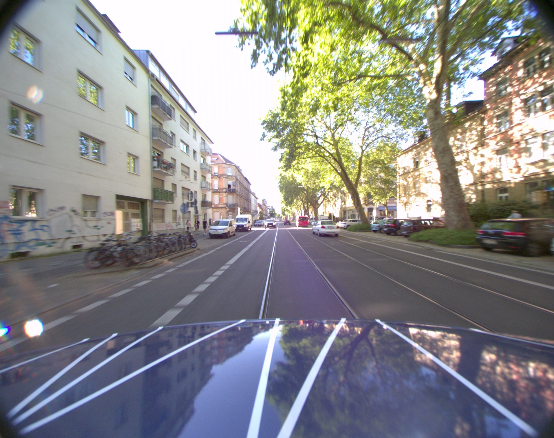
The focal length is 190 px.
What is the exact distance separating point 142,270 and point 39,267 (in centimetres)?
436

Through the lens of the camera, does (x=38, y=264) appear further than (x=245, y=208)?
No

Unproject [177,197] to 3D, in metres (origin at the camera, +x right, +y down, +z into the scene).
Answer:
(-10.84, -2.52, 20.96)

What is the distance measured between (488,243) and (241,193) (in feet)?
171

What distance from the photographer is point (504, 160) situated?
1833 cm

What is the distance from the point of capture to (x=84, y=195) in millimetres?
10799

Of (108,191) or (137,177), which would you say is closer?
(108,191)

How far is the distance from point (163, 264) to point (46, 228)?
6.28 meters

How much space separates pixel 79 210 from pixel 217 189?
36.5m

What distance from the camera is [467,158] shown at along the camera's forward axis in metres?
21.6

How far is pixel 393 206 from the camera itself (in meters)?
45.6

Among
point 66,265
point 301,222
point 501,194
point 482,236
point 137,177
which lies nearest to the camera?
point 66,265

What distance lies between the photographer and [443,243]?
10.3 m

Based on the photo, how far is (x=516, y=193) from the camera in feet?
55.0

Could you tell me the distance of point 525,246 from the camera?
24.1 feet

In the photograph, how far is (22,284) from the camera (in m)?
5.62

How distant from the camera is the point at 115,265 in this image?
699 cm

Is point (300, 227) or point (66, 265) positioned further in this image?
point (300, 227)

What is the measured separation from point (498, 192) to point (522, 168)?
3.12 meters

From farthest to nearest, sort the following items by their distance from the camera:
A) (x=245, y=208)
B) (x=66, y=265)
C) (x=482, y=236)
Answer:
1. (x=245, y=208)
2. (x=482, y=236)
3. (x=66, y=265)

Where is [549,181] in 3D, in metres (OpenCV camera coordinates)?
(20.70, -3.03, 14.84)

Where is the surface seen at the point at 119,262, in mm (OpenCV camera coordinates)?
(-5722, 1508, 7033)

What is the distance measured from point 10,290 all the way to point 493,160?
32.5 metres
